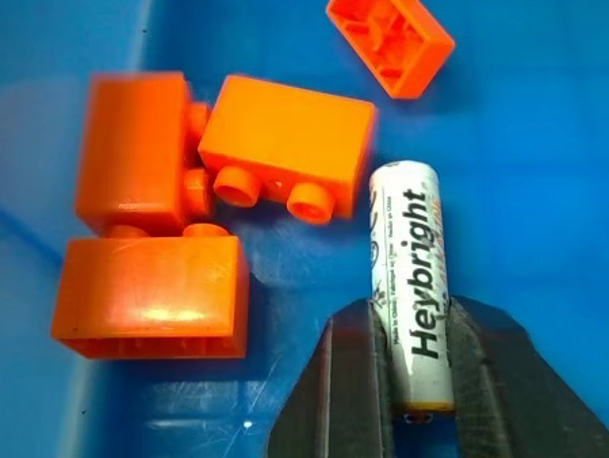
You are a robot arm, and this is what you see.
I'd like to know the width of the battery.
1.3 centimetres
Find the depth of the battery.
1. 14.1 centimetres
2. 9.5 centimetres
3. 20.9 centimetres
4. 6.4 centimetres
2. 9.5 centimetres
